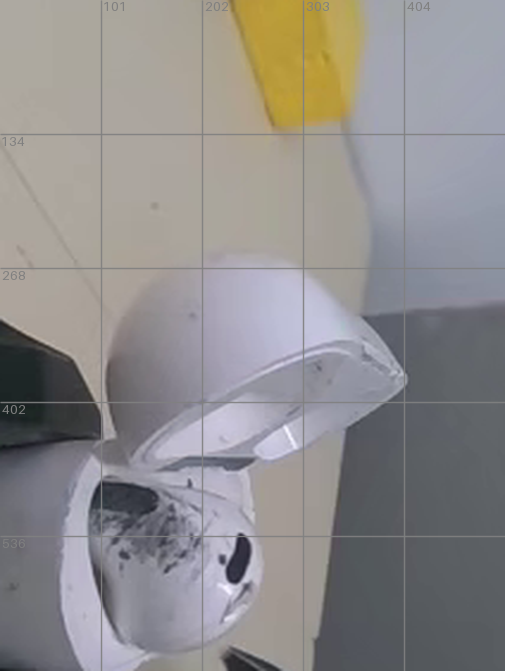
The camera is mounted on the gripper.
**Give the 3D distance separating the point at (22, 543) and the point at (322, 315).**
3.1 centimeters

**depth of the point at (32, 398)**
7.5 centimeters

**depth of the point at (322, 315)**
7.9 centimeters

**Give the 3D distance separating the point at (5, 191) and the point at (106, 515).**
26.4 centimeters

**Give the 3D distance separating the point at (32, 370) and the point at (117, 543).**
1.6 centimeters

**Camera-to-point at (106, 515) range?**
7.2 centimeters

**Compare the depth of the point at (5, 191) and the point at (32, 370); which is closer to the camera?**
the point at (32, 370)

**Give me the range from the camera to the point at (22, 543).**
7.1 centimeters

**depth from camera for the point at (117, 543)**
7.2 centimeters

